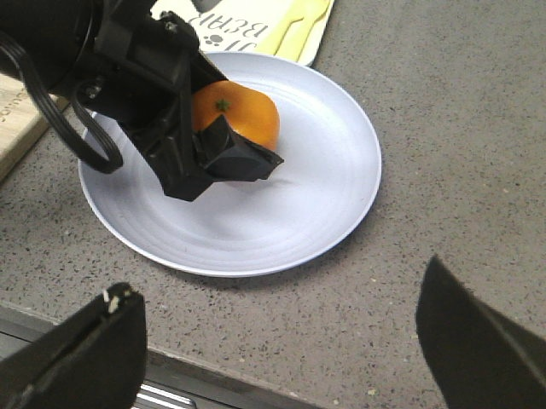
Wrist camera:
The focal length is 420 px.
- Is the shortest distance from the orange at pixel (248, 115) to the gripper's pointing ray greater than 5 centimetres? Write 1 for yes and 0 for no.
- 0
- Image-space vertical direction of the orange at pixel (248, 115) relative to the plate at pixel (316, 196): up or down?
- up
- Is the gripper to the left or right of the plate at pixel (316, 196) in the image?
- left
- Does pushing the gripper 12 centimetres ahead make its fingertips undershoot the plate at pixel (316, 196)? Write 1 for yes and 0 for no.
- 1
